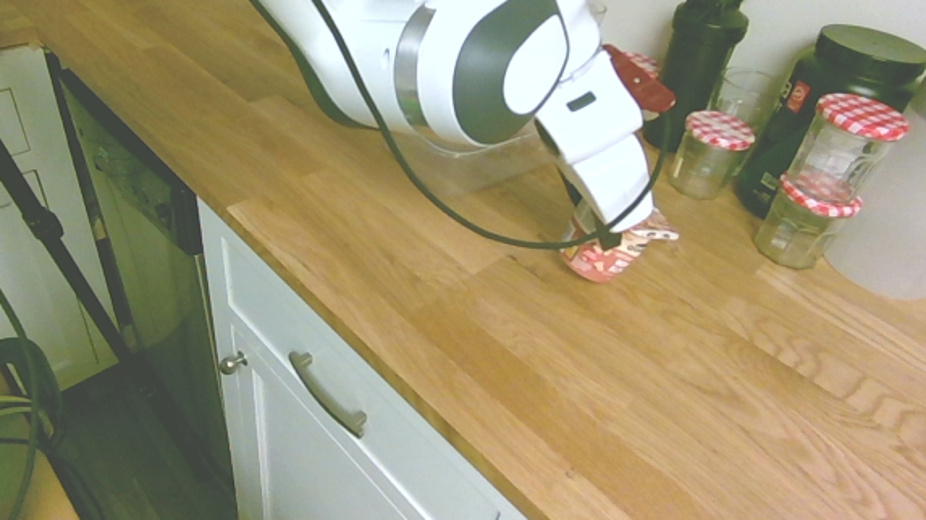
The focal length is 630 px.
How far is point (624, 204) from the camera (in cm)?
47.4
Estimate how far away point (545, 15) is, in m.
0.381
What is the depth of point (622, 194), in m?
0.468
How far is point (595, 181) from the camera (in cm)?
46.0
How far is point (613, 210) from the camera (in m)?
0.476
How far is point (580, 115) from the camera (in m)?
0.452
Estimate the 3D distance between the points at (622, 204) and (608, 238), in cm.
11.8
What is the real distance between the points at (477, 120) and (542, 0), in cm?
8.2
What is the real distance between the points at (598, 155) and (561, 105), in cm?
4.5
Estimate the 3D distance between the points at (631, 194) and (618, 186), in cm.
1.4
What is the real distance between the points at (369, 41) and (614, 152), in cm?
19.2
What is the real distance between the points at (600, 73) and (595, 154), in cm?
5.9
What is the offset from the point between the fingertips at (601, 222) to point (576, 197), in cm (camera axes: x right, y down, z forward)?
-2.2, -2.4, 1.2
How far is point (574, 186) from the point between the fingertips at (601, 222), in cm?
4.4
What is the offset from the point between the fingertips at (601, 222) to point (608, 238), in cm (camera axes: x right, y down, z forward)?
-0.7, 1.4, -4.4
